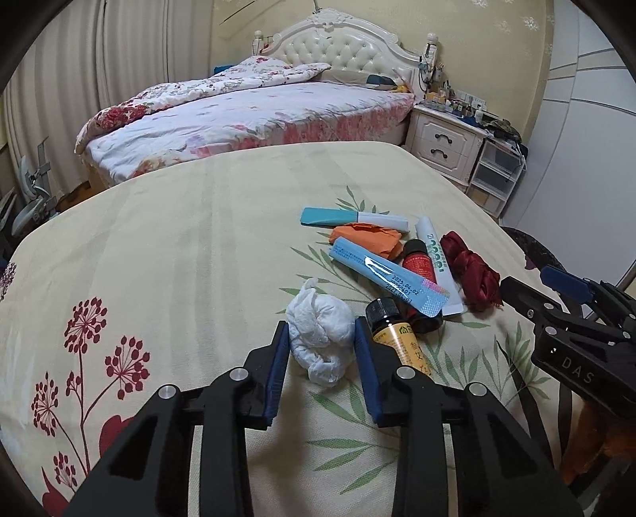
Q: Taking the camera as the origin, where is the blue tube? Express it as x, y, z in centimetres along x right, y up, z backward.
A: (4.3, -0.6, -14.8)
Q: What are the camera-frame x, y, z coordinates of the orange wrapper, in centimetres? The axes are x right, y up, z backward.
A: (3.6, 2.4, -18.5)
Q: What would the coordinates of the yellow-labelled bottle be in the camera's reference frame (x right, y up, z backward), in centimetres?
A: (4.0, -3.5, -12.1)
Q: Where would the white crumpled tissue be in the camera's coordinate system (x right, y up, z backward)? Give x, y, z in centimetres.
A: (-0.1, -3.2, -10.6)
